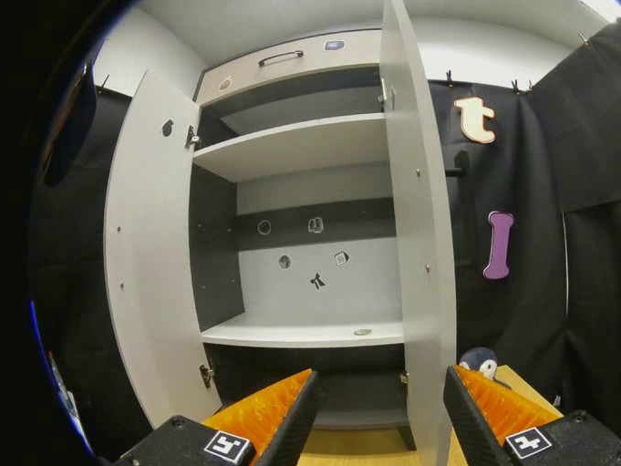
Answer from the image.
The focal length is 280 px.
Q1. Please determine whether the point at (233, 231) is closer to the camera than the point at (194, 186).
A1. Nope

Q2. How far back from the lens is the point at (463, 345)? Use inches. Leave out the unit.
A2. 31.9

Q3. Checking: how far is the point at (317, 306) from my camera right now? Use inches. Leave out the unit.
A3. 32.2

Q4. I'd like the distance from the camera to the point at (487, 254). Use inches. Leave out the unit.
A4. 32.4

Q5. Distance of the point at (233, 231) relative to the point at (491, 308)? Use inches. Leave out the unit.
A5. 37.5

